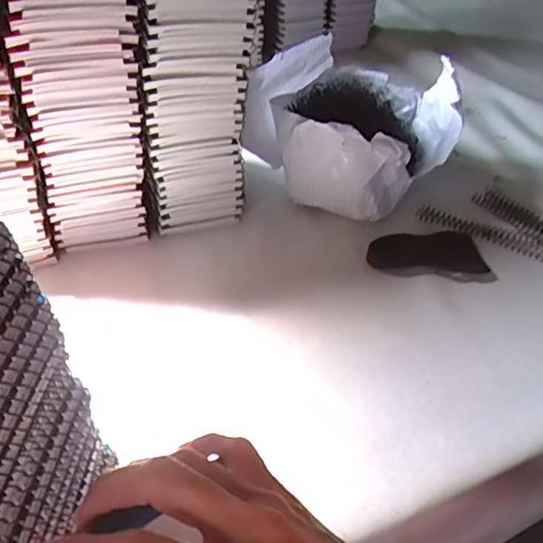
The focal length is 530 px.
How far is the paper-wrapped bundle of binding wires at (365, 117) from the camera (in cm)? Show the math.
Endpoints: (243, 126), (462, 126)
Actual size ≈ 26.3 cm
Size in pixels = 462 - 243 = 219 px
Distance from the camera = focal length · actual size / size in pixels = 530 · 26.3 / 219 = 63.6 cm
